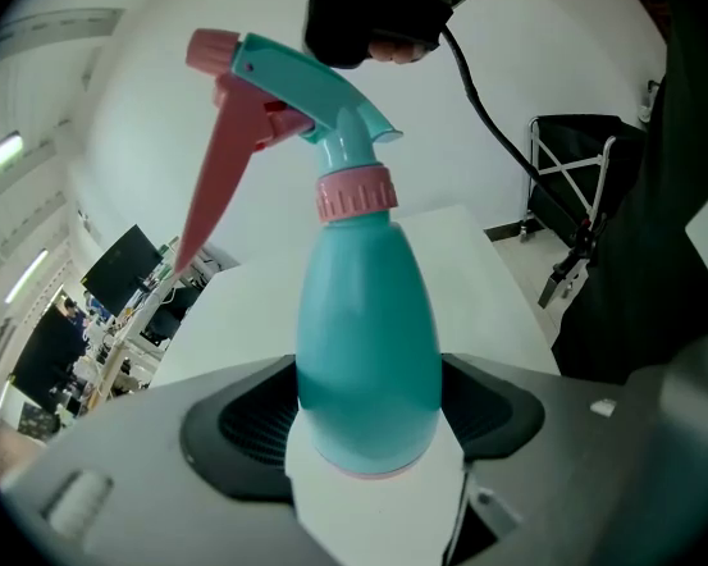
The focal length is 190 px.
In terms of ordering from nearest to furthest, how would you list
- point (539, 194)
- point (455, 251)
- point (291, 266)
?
point (455, 251), point (291, 266), point (539, 194)

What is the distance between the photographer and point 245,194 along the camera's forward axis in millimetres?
1092

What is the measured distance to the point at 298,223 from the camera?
123.9 centimetres

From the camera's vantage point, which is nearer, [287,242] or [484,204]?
[484,204]

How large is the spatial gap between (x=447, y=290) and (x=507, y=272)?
89mm

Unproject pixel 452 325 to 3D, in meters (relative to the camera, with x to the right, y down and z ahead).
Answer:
(0.114, 0.052, 0.208)

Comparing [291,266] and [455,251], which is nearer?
[455,251]

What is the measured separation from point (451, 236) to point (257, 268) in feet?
1.56

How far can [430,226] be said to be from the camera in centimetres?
34.1

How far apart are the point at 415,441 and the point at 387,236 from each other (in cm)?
9.2

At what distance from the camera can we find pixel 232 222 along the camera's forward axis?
4.159 ft

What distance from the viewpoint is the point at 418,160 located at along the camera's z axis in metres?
0.86

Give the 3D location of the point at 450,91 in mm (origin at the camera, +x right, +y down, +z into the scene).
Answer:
(432, -878, 579)

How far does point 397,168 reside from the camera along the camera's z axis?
910 mm

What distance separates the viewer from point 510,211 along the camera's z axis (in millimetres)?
987

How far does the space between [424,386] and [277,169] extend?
48.16 inches

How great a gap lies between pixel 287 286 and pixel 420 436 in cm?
36.3

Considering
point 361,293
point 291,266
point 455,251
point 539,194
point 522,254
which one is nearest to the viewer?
point 361,293

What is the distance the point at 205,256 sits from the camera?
151.5 centimetres

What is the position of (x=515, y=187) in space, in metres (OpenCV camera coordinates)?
(0.976, -0.564, 0.862)

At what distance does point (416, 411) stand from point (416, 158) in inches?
43.02

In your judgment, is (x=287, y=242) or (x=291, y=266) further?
(x=287, y=242)

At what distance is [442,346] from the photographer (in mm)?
199
